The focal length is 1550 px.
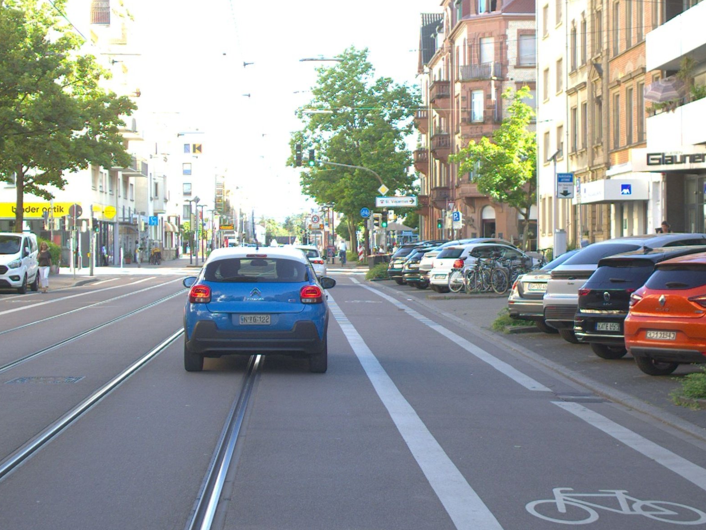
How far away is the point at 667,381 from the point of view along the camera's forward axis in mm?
17351

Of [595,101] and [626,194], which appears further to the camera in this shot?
[595,101]

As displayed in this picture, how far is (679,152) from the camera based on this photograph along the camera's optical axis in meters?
45.9

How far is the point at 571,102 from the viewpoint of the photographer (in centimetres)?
7251

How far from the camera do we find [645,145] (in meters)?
55.8

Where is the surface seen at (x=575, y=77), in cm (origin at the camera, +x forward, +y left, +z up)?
(7021, -1004, 841)

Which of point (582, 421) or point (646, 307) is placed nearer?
point (582, 421)

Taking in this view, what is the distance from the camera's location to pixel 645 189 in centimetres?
5348

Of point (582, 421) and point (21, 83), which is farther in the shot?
point (21, 83)

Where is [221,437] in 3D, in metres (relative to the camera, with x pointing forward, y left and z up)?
(12.22, 1.04, -1.35)

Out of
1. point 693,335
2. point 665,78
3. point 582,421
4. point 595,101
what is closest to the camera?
point 582,421

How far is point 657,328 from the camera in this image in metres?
17.2

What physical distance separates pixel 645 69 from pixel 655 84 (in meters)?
1.35

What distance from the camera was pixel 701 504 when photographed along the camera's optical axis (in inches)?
372

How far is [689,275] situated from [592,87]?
165 feet

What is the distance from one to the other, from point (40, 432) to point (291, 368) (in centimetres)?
646

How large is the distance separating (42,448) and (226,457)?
5.04ft

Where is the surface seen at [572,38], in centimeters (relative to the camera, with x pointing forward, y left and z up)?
(7183, -1014, 1037)

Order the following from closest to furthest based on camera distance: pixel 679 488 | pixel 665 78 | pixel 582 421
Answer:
pixel 679 488
pixel 582 421
pixel 665 78

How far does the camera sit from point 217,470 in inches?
411

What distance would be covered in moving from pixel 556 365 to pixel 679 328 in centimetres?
383

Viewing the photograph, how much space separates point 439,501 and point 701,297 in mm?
8129

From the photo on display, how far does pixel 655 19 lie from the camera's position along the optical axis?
55.2m
